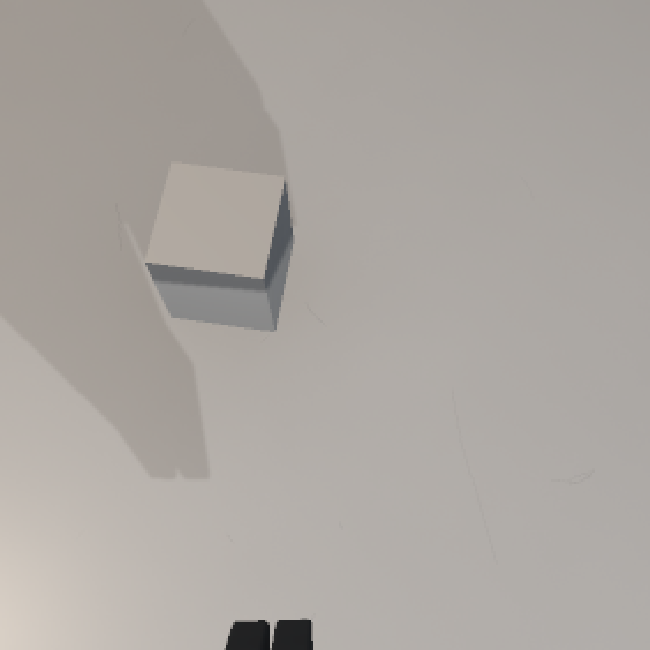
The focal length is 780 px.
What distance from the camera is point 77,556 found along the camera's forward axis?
17.7cm

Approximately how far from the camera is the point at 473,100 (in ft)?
0.758

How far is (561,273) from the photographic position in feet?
0.674

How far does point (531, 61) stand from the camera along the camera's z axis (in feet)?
0.776

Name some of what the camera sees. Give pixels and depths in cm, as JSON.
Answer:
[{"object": "block", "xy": [222, 245], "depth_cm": 18.1}]

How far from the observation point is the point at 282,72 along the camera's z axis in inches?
9.34

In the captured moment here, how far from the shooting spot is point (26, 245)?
0.704ft

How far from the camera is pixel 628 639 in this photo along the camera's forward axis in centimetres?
16.4

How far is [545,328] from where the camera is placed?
0.652 feet
